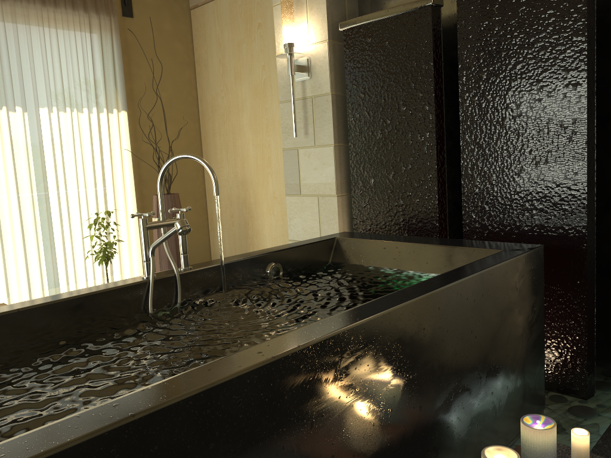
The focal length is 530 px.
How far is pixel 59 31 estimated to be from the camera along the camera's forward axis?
3.80 metres

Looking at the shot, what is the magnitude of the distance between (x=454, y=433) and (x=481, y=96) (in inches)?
62.5

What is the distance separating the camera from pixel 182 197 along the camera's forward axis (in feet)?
15.2

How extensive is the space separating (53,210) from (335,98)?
7.21 feet

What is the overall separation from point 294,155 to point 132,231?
1618mm

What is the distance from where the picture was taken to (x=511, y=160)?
2.49m

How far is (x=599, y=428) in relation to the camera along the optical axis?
2.12 m

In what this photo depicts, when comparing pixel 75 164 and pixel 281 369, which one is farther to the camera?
pixel 75 164

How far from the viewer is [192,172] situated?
15.4ft

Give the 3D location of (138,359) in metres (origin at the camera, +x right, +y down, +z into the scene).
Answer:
(-0.47, 0.39, 1.47)

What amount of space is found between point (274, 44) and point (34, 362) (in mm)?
3023

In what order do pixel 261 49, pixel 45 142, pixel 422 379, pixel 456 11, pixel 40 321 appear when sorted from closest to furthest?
pixel 422 379 < pixel 40 321 < pixel 456 11 < pixel 45 142 < pixel 261 49

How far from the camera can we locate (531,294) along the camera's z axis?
6.86 feet

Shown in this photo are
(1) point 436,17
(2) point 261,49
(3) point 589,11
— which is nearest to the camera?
(3) point 589,11

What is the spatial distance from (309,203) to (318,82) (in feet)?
2.50

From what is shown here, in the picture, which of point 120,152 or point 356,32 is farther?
point 120,152

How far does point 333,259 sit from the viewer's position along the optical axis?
2.68 meters

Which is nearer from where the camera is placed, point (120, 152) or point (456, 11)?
point (456, 11)

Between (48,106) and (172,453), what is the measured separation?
3458 millimetres

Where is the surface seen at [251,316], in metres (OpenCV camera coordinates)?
(-0.18, 0.33, 1.80)

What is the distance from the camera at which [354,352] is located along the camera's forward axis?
131 cm

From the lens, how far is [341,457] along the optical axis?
1.28 metres

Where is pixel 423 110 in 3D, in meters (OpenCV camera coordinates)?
(0.62, -0.58, 2.78)
